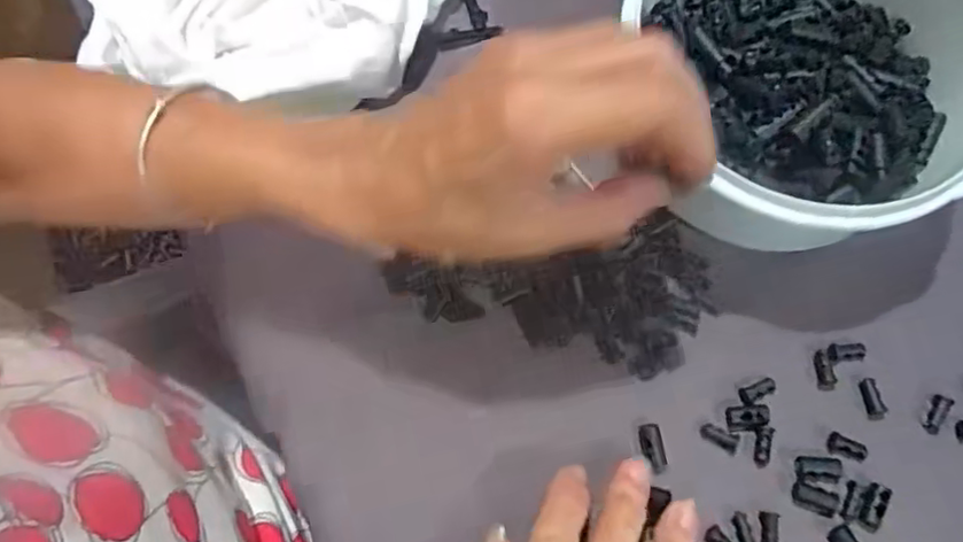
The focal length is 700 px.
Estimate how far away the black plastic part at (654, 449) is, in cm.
31.2
